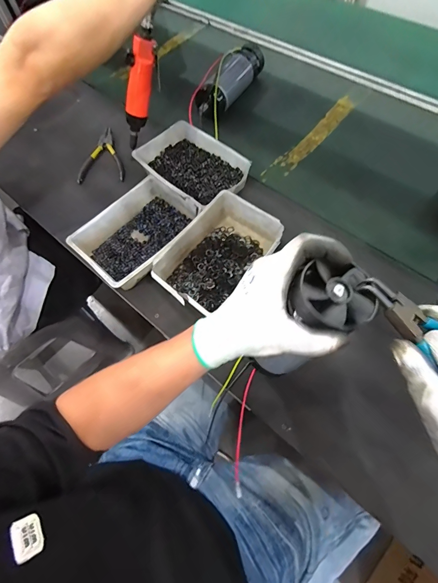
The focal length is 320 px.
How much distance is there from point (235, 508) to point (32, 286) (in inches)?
24.63

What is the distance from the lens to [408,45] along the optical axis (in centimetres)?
86.9

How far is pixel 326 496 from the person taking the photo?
1.930 feet

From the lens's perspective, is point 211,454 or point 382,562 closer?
point 211,454

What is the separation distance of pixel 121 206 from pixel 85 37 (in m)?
0.253

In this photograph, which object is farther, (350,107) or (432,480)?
(350,107)

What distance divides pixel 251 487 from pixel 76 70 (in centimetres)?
69.0

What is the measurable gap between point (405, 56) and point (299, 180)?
1.914 feet

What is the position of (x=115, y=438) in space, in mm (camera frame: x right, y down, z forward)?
(-128, 182, 395)

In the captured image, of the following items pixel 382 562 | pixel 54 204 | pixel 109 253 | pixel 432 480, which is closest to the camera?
pixel 432 480

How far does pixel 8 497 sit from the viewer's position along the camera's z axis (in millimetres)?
253

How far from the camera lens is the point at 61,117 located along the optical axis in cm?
80.9

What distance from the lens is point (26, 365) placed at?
127.8 centimetres

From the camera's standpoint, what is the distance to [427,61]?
2.789 feet

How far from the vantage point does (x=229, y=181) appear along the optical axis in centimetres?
61.8

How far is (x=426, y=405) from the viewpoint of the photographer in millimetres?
231

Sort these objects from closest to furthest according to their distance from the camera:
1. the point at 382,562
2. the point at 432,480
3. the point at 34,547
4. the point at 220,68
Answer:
the point at 34,547, the point at 432,480, the point at 220,68, the point at 382,562

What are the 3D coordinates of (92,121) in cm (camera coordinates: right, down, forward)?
(-31.1, -41.9, 78.8)

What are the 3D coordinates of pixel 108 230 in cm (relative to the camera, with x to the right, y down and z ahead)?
(-20.6, -11.4, 59.6)

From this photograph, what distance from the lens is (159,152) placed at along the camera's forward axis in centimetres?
66.2

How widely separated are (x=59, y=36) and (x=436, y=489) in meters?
0.748

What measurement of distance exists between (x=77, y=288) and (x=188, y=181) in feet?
1.429

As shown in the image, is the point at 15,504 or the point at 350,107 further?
the point at 350,107
